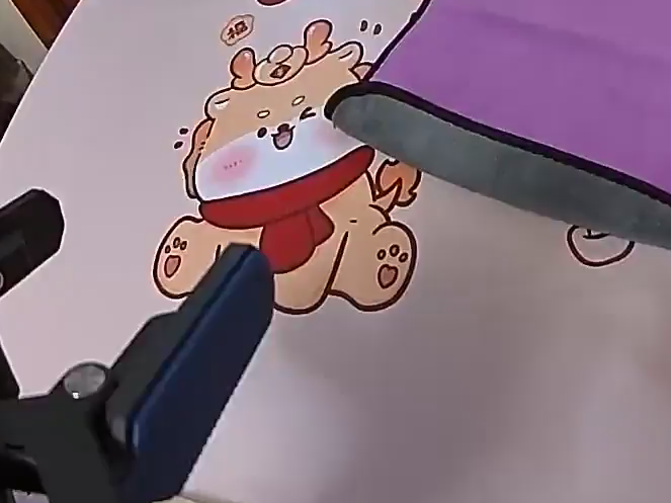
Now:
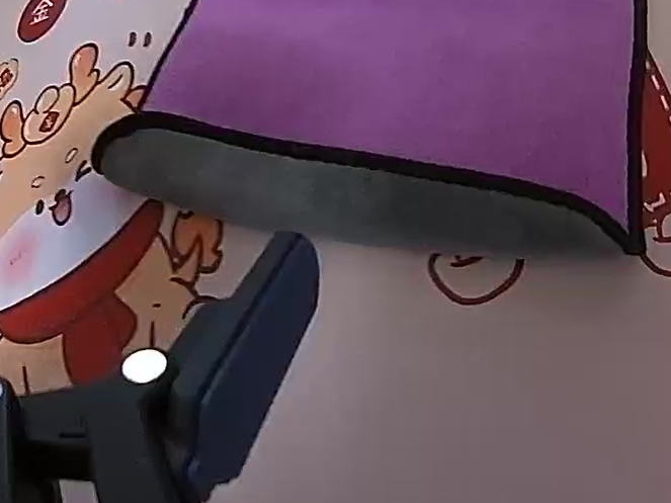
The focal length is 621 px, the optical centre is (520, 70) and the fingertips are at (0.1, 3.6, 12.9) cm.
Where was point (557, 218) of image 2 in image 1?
[666, 216]
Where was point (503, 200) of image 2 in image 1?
[632, 195]
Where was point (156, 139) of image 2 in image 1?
[382, 103]
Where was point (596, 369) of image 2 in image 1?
[667, 329]
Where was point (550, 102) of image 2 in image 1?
out of view
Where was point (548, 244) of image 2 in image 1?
[653, 235]
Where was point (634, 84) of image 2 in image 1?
out of view
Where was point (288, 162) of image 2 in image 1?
[484, 140]
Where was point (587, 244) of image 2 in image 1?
out of view
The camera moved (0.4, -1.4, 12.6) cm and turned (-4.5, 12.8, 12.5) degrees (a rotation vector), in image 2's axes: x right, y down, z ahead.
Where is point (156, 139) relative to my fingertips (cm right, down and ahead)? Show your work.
Match in image 1: (382, 103)
Lens distortion: too large to triangulate
Depth by eye ≈ 29.2 cm
Right of the camera ≈ -19.6 cm
Down from the camera ≈ 3.7 cm
From the fingertips = (right, down, depth) - fingertips = (-19.6, 3.7, 29.2) - (0.1, 3.6, 12.9) = (-19.7, 0.1, 16.3) cm
Between the fingers? no
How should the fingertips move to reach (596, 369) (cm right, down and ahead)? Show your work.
Match in image 1: (667, 329)
Lens distortion: large, but it mostly cancels out here
With the camera's turn undone = (667, 329) rotated by (4.5, -12.8, -12.5) degrees = (568, 245)
Shift in y = 245 - 369 = -124 px
Pixels from centre = 245 - 70 = 175 px
Depth = (focal length · move down - pixels from centre · move ahead) / shift = (621 · (-1.4) - 175 · 12.6) / (-124) = (-869.4 - 2205) / (-124) = -3074.4 / (-124) = 24.8 cm
Right of the camera ≈ 3.4 cm
Down from the camera ≈ 13.1 cm
From the fingertips = (right, down, depth) - fingertips = (3.4, 13.1, 24.8) - (0.1, 3.6, 12.9) = (3.3, 9.5, 11.9) cm
Between the fingers? no
